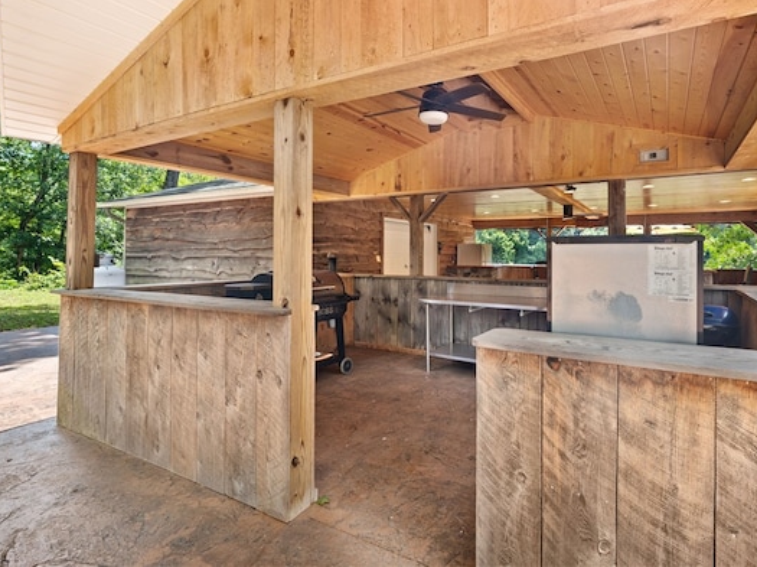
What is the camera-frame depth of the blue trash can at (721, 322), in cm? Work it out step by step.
Edges: (720, 305), (720, 345)
Physical size across the line of sight: about 32.7 cm
Apparent size = 345 - 305 = 40 px
Focal length: about 410 px
Distance = focal length * physical size / apparent size = 410 * 32.7 / 40 = 335.2 cm
